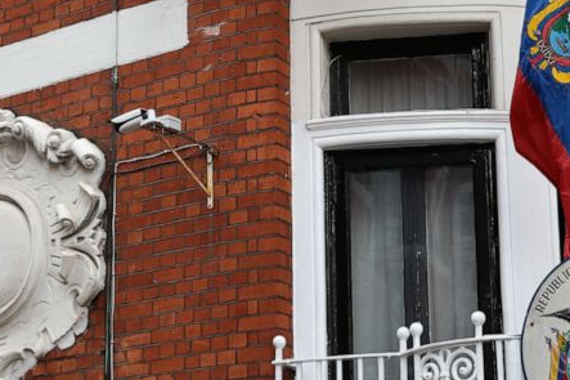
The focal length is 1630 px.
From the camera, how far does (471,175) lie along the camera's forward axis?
8.35 m

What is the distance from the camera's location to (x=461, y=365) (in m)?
7.63

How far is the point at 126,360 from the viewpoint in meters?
8.46

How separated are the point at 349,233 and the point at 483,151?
0.81 metres

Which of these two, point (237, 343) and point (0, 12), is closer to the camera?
point (237, 343)

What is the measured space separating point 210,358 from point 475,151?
1702 millimetres

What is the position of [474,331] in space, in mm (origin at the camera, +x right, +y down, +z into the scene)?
(945, 708, 8115)

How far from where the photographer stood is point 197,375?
26.8ft

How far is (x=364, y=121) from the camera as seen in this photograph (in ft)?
27.3

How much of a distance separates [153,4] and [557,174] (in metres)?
2.69

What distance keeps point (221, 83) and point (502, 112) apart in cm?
146

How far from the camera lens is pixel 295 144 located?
8358mm

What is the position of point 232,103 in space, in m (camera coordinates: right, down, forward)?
(-0.27, -0.44, 8.40)

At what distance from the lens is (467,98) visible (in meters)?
8.53

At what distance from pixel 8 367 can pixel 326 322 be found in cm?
185

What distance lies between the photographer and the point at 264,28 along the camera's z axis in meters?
8.38

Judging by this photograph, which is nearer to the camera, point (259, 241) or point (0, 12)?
point (259, 241)

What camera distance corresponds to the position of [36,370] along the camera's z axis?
880cm

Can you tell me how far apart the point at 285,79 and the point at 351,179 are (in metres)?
0.63

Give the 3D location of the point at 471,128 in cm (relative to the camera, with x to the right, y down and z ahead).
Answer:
(95, -31, 822)
